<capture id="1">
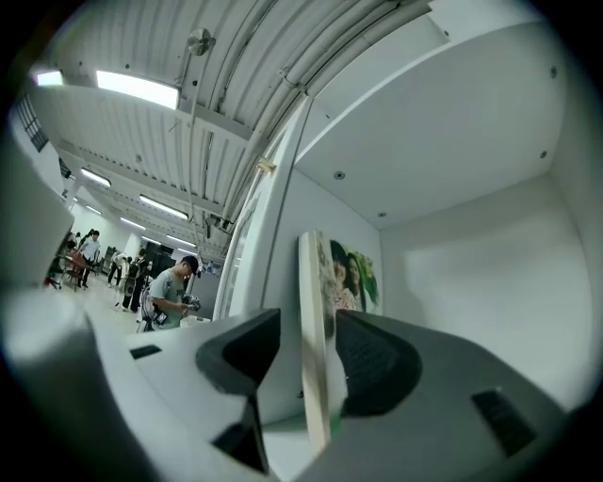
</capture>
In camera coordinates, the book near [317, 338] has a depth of 3.7 inches.
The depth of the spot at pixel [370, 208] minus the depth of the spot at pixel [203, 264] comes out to -94.7 inches.
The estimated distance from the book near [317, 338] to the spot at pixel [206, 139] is 85.3 inches.
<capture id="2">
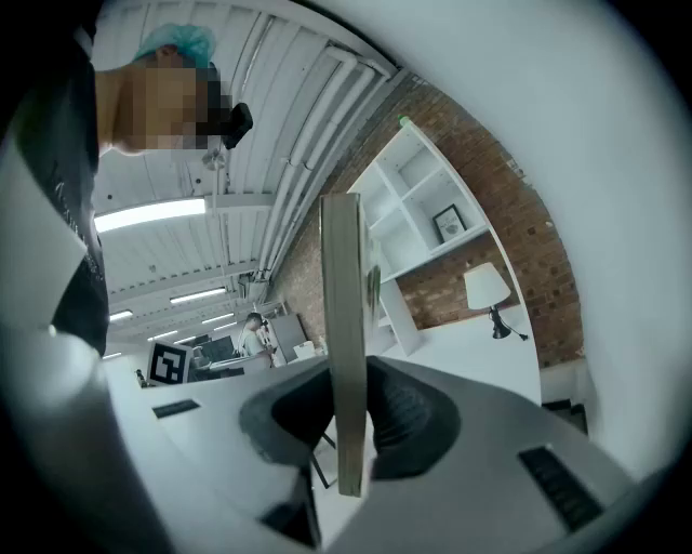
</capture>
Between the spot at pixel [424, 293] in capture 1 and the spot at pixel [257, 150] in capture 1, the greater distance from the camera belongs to the spot at pixel [257, 150] in capture 1.
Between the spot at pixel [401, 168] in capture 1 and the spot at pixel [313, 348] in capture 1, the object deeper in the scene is the spot at pixel [401, 168] in capture 1.
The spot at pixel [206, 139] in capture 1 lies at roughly 52.5 inches from the camera.
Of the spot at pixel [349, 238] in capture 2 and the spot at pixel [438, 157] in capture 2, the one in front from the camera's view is the spot at pixel [349, 238] in capture 2.
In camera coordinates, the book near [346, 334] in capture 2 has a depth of 3.3 inches.
